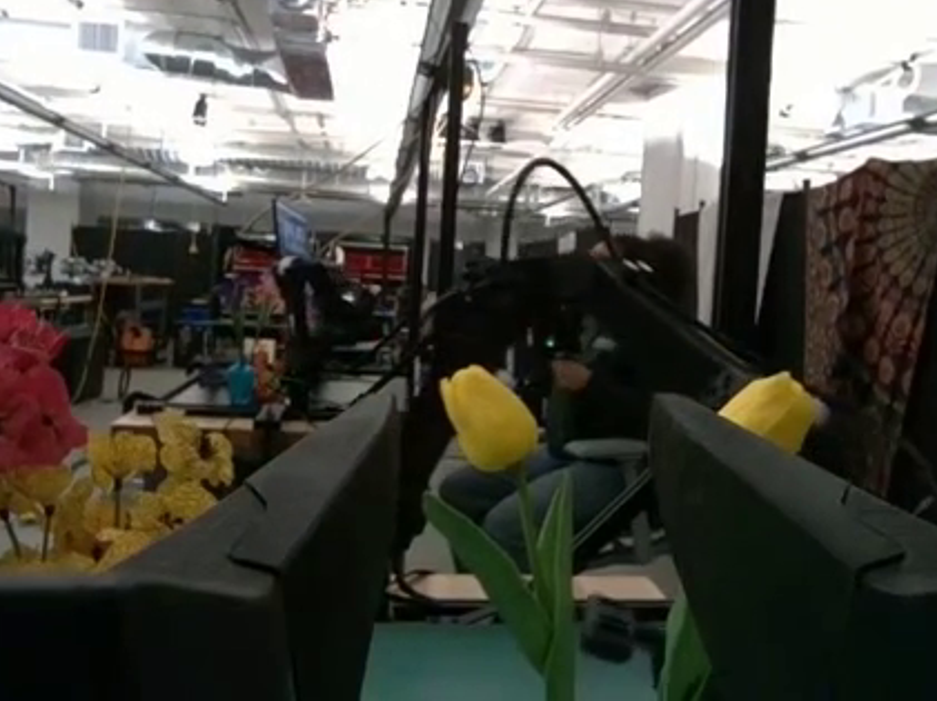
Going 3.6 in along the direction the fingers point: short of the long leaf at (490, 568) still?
Yes
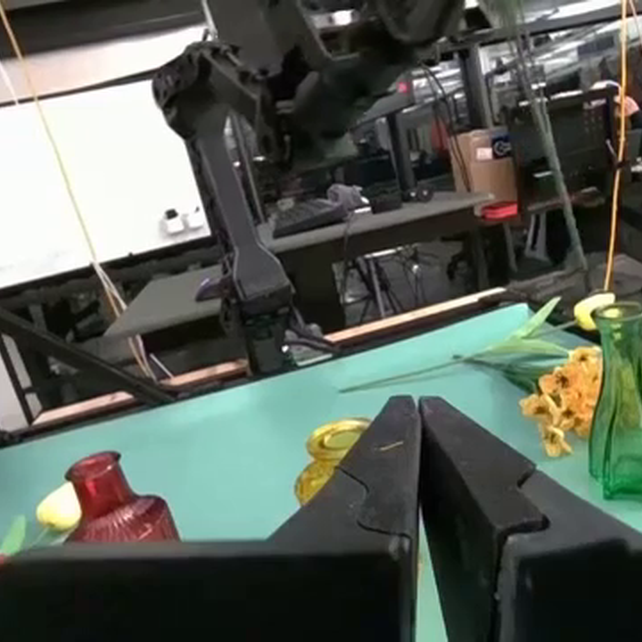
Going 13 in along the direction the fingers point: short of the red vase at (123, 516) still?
No
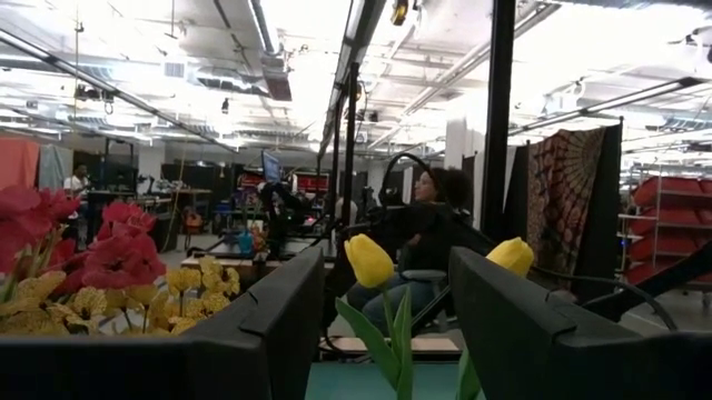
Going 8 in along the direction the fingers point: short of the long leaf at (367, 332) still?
No
